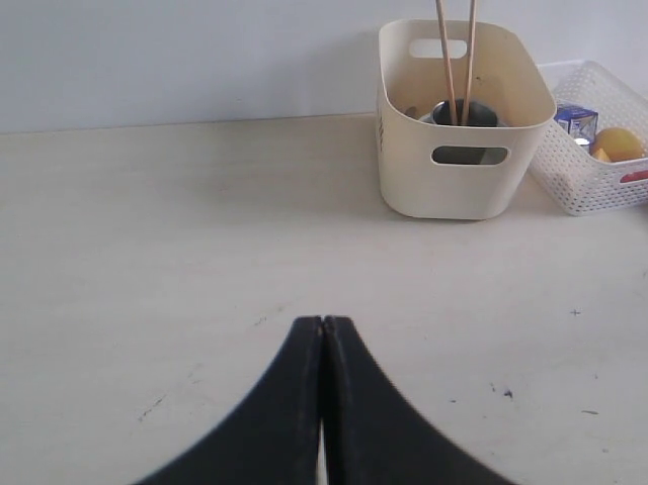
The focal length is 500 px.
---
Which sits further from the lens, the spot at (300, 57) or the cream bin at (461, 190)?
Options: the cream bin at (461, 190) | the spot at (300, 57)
the spot at (300, 57)
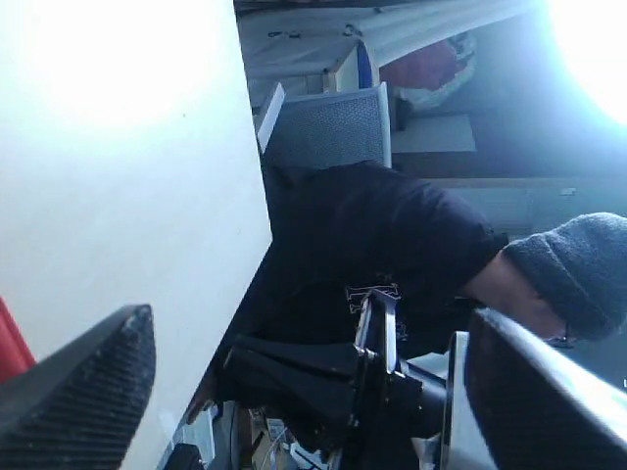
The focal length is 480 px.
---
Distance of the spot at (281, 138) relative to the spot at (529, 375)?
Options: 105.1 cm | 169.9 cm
105.1 cm
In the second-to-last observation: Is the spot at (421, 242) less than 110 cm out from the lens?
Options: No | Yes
Yes
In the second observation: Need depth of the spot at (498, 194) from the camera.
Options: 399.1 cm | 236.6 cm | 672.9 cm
236.6 cm
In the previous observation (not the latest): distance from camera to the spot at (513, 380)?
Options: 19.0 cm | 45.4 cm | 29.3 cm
45.4 cm
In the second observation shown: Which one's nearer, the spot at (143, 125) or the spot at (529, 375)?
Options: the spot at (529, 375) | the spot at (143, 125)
the spot at (529, 375)
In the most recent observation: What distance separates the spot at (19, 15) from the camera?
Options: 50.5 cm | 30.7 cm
30.7 cm
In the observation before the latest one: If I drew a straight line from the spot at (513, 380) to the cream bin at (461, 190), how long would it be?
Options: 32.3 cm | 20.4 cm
20.4 cm
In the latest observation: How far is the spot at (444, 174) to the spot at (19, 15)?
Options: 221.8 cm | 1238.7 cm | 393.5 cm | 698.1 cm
221.8 cm
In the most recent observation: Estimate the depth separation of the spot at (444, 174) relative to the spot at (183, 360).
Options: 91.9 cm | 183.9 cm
183.9 cm
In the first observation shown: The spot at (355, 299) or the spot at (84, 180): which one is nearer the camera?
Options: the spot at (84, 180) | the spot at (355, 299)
the spot at (355, 299)
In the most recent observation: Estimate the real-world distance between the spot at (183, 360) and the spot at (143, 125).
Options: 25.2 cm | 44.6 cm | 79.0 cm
25.2 cm
